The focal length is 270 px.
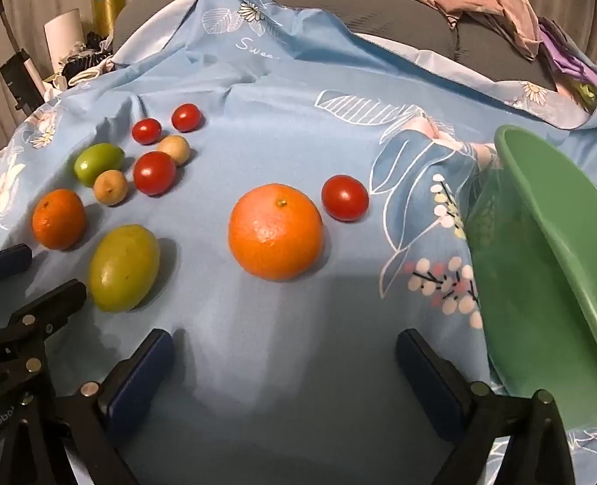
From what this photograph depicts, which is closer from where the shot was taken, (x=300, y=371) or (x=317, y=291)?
(x=300, y=371)

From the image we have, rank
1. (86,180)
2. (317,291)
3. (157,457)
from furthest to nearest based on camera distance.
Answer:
(86,180) > (317,291) > (157,457)

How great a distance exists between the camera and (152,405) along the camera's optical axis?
88mm

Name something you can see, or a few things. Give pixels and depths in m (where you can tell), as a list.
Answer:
- cherry tomato [345,198]: 0.150 m
- larger orange [276,232]: 0.110 m
- green bowl [558,250]
- blue floral cloth [278,355]: 0.111 m

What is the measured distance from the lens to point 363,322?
0.402 ft

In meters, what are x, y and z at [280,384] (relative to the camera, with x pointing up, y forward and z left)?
(-0.060, 0.102, 0.007)

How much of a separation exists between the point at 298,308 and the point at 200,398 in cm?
6.2

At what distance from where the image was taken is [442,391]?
2.68 inches

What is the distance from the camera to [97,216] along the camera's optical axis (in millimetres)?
153

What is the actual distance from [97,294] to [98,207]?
3.90 inches

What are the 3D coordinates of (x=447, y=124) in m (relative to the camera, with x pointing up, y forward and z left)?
(0.137, 0.254, -0.171)

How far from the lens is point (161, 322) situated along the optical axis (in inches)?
4.51

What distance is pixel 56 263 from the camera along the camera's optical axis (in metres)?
0.126

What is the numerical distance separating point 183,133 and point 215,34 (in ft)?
1.056

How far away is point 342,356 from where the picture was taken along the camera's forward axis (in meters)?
0.112

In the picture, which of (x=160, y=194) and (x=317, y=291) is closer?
(x=317, y=291)

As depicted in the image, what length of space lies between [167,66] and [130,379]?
18.45 inches

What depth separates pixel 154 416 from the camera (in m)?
0.085
